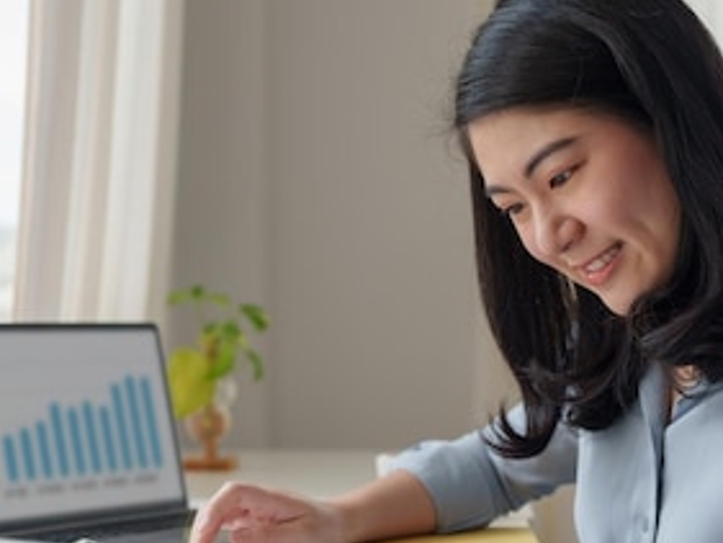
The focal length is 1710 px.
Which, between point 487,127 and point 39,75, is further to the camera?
point 39,75

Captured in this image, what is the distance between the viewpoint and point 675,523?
1388 millimetres

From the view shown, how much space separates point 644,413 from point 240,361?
1.70 meters

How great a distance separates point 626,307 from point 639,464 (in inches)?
5.8

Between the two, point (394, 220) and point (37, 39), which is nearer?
point (37, 39)

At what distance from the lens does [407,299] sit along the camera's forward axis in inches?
124

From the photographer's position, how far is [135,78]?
2804mm

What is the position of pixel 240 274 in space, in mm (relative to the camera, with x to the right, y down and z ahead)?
(-221, 5, 3137)

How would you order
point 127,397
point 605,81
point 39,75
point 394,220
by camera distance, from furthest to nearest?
point 394,220 → point 39,75 → point 127,397 → point 605,81

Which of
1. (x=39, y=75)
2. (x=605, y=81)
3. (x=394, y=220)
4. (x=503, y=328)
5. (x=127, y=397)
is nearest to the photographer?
(x=605, y=81)

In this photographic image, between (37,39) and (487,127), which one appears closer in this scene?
(487,127)

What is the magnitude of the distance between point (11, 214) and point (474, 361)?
900 mm

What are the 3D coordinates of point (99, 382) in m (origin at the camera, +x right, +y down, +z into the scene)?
(-0.31, 0.13, 2.03)

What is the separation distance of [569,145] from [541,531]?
1.75m

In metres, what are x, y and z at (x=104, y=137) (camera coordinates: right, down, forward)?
(-0.40, -0.21, 2.69)

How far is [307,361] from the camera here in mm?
3163

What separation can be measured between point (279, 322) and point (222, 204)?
0.79 feet

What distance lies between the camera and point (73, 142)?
258cm

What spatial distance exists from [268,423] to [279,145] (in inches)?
20.2

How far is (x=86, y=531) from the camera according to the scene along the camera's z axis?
1861 millimetres

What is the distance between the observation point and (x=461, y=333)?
3.14m

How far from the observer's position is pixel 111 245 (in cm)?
275

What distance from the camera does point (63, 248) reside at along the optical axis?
100 inches
